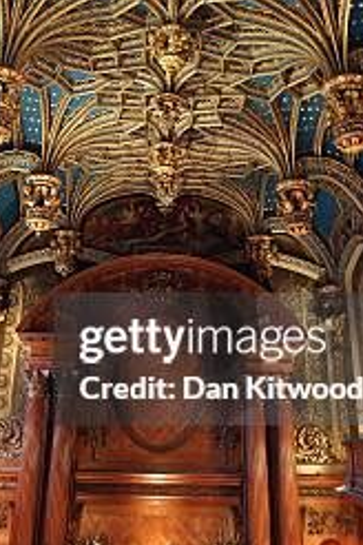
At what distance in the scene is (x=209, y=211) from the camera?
22.6m

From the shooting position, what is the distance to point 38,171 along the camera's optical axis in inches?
663

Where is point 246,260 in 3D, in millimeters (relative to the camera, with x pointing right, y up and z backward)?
(2073, 498, -22330)

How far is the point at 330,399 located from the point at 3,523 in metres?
9.82

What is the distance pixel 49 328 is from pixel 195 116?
280 inches

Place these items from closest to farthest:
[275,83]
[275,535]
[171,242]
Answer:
[275,83] < [275,535] < [171,242]

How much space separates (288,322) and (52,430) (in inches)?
297

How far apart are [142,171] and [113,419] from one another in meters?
7.17

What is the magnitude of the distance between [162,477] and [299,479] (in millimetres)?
4056

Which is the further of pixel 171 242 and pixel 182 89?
pixel 171 242

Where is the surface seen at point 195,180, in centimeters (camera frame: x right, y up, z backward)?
(45, 291, -2127)

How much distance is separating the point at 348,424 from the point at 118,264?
26.3 feet

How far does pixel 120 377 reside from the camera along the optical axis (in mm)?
20984

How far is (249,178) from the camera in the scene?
2102cm

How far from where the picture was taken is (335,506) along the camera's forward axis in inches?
807

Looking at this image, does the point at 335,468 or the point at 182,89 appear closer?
the point at 182,89

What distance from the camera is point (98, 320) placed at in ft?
69.3

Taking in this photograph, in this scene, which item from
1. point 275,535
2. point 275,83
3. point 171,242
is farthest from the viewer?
point 171,242

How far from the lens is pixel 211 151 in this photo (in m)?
19.5

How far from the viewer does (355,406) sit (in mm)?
21111

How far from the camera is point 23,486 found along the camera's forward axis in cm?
1857

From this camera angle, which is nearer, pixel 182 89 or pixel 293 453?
pixel 182 89

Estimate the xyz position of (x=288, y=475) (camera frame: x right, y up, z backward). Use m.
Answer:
(2.72, -4.97, -19.07)
